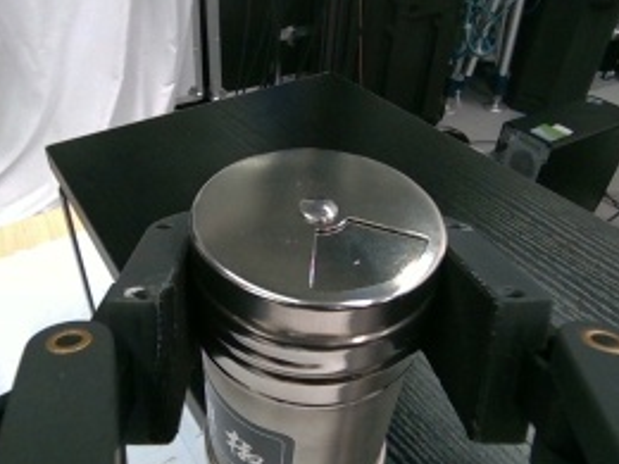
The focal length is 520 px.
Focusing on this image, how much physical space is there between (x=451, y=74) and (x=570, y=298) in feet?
7.286

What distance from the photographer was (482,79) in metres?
2.468

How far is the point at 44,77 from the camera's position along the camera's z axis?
156.0 cm

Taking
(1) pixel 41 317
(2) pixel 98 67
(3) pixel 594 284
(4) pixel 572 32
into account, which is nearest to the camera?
(3) pixel 594 284

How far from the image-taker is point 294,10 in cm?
197.4

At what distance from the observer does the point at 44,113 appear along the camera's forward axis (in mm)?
1601

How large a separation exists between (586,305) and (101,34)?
65.12 inches

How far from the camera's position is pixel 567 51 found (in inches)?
83.88

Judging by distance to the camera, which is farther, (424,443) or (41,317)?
(41,317)

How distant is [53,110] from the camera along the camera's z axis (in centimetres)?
161.3

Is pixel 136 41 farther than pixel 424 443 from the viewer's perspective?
Yes

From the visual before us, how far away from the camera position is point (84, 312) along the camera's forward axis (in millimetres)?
456

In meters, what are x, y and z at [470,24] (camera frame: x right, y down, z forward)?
(0.627, -0.819, 2.094)

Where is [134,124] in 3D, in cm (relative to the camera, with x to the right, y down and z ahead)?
(-10.2, -6.2, 29.1)

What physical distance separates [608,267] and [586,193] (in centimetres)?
164.5

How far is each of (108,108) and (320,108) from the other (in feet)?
4.962

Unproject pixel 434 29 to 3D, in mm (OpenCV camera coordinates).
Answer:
(454, -746, 1942)

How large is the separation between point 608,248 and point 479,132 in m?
2.118

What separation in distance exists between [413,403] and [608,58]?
10.051ft

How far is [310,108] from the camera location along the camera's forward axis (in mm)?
320

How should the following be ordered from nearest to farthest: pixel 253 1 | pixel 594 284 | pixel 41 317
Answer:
pixel 594 284 < pixel 41 317 < pixel 253 1

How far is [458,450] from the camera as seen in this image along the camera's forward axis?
156 mm

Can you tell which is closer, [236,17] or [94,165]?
[94,165]
